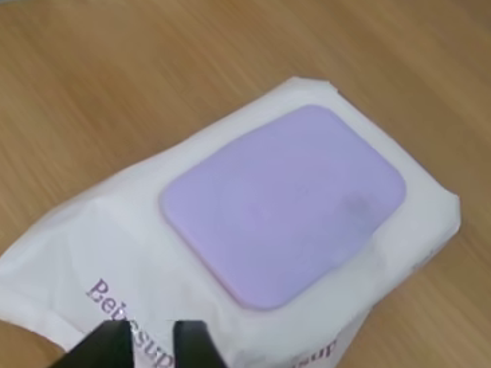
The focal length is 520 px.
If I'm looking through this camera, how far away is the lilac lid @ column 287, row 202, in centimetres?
Around 22.6 centimetres.

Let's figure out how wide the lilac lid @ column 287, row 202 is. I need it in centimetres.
Around 7.2 centimetres.

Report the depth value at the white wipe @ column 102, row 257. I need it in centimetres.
Around 20.9 centimetres.

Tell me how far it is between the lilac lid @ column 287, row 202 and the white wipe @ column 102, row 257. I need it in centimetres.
Around 8.1 centimetres.

